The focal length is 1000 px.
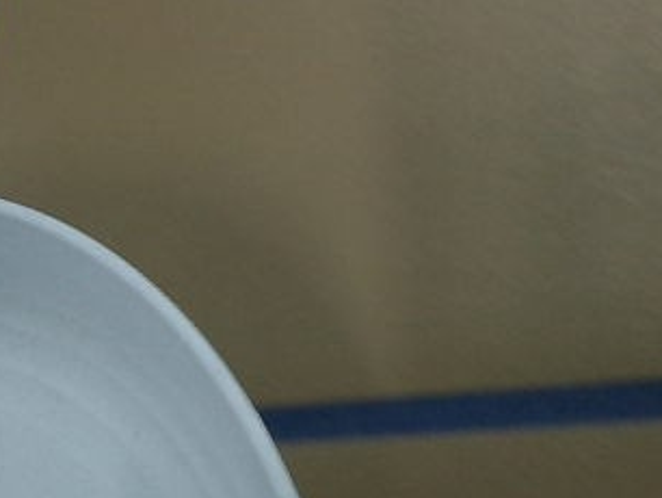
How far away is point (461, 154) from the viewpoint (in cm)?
25.3

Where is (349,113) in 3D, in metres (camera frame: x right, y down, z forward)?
(0.005, -0.036, 0.265)

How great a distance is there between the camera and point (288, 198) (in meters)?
0.260

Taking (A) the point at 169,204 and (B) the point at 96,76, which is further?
(B) the point at 96,76

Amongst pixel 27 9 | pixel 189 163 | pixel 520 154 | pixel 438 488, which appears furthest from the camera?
pixel 27 9

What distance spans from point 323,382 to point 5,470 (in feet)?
0.250

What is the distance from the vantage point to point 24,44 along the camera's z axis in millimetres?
297

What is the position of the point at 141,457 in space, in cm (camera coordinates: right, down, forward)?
(-3.9, 4.4, 20.6)

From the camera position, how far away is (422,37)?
0.878 feet

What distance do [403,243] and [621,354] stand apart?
5.7 centimetres

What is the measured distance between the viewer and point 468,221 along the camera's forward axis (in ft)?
0.811

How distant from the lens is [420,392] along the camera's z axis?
0.776 ft

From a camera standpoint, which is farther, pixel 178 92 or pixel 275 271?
pixel 178 92

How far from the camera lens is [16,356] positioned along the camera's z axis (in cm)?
21.7

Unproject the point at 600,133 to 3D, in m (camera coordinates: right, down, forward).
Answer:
(0.065, -0.028, 0.247)

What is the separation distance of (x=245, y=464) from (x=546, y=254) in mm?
94

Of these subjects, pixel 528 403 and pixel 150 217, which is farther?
pixel 150 217

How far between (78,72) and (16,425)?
11.6 cm

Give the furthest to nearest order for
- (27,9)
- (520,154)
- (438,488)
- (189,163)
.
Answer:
(27,9)
(189,163)
(520,154)
(438,488)

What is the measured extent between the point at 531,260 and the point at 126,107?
0.397ft

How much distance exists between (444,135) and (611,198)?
0.143ft

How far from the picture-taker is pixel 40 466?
0.705ft

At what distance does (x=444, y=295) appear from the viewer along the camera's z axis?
243 millimetres
